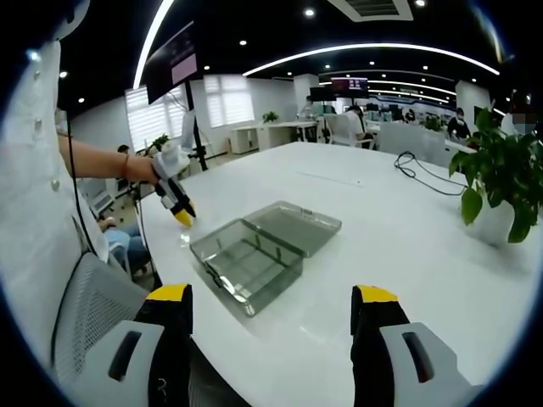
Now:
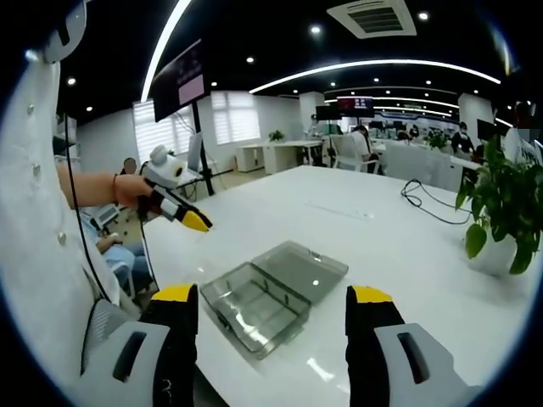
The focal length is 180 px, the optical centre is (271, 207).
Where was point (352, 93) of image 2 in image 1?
[347, 76]
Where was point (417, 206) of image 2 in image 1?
[412, 177]
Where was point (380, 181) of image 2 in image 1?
[374, 155]
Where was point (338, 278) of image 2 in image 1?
[332, 234]
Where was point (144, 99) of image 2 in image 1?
[137, 86]
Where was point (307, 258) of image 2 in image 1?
[299, 216]
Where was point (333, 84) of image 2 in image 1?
[327, 66]
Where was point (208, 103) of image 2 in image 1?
[201, 86]
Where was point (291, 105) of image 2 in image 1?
[285, 87]
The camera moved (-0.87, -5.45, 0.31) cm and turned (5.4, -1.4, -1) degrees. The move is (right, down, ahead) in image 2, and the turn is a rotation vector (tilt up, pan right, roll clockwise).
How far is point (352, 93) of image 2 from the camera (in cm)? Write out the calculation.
Same point in image 1: (347, 76)
Lens distortion: too large to triangulate
Depth ≈ 480.2 cm
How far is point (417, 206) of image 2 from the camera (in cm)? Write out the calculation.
Same point in image 1: (412, 177)
Lens distortion: too large to triangulate
Depth ≈ 53.8 cm
